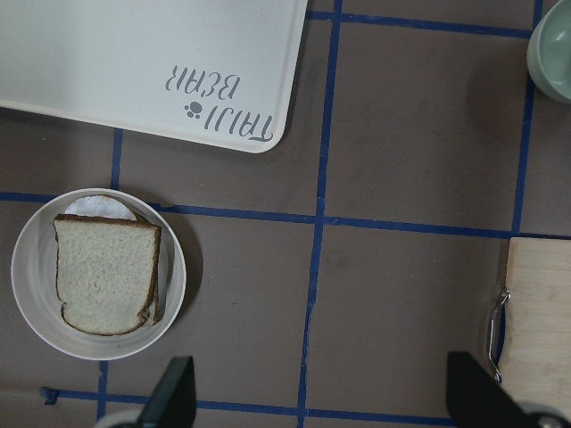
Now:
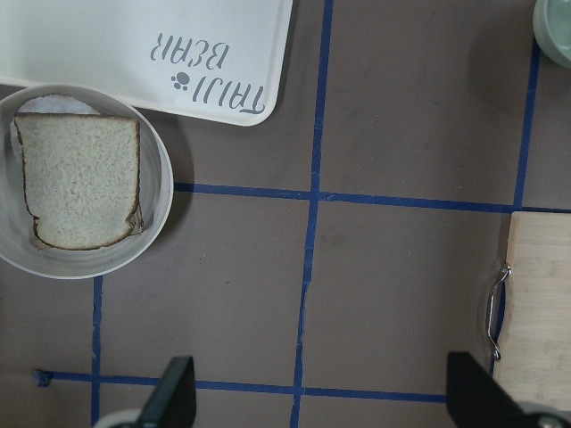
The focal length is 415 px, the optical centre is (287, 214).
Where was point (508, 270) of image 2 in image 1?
[508, 294]
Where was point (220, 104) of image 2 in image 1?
[231, 132]
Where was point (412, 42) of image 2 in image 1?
[413, 76]
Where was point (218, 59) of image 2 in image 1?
[229, 90]
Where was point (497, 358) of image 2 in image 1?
[498, 381]
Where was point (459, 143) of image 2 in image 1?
[458, 171]
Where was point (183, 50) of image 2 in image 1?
[196, 81]
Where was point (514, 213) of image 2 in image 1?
[512, 239]
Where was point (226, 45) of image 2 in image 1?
[237, 76]
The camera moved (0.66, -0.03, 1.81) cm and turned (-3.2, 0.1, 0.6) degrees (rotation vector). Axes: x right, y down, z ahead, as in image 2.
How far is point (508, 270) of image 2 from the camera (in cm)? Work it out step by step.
Same point in image 1: (508, 294)
Lens distortion: small
Without the rotation = (508, 294) rotated by (3.2, -0.1, -0.6) degrees = (506, 268)
Shift in x = 506 - 508 = -2 px, too small to triangulate
Estimated depth ≈ 48.0 cm
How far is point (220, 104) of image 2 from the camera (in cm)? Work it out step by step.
Same point in image 1: (231, 132)
Lens distortion: small
Without the rotation = (231, 132) rotated by (3.2, -0.1, -0.6) degrees = (229, 108)
Shift in x = 229 - 220 = 9 px, too small to triangulate
Estimated depth ≈ 46.3 cm
